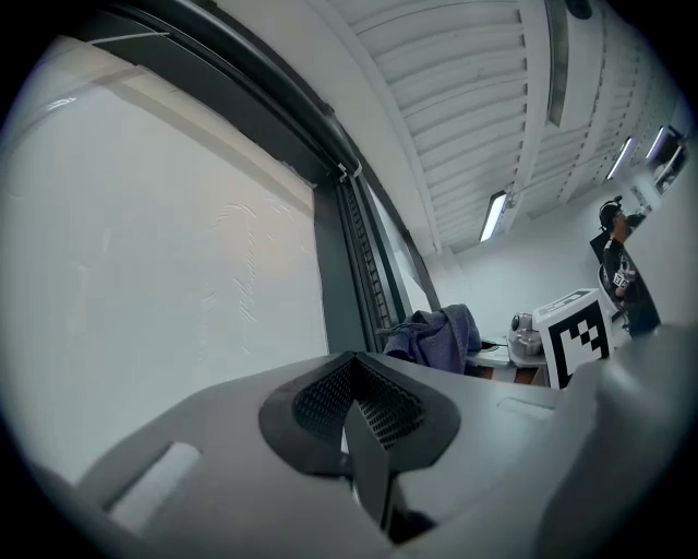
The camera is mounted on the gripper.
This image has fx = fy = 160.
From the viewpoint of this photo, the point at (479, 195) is 186.5cm away.
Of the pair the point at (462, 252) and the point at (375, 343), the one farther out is the point at (462, 252).
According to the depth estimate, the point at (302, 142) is 22.1cm from the camera.
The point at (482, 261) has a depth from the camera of 277.8cm.
